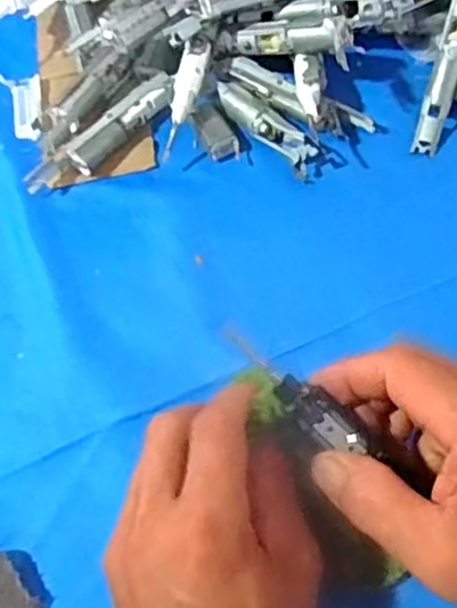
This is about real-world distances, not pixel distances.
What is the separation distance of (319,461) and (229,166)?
0.680 feet

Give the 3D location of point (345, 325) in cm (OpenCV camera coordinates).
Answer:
(6.4, 1.1, 36.5)

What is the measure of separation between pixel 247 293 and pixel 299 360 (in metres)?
0.050

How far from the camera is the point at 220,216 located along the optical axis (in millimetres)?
409

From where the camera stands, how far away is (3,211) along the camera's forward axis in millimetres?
428

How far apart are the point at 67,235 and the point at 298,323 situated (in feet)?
0.480

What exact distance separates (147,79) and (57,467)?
24.6 centimetres

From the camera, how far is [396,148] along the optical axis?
0.412 metres

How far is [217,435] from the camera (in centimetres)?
27.4

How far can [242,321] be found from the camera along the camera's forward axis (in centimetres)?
37.9

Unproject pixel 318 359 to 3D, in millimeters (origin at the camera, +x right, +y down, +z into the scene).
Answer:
(49, 29, 360)

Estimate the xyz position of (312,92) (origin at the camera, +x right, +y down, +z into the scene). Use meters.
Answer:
(0.051, -0.124, 0.397)

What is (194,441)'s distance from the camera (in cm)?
27.7

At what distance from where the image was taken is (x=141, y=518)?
0.880 ft

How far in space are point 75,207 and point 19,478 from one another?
0.158 meters

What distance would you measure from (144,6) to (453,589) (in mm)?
358

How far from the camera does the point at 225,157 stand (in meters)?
0.424

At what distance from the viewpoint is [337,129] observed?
41.9cm
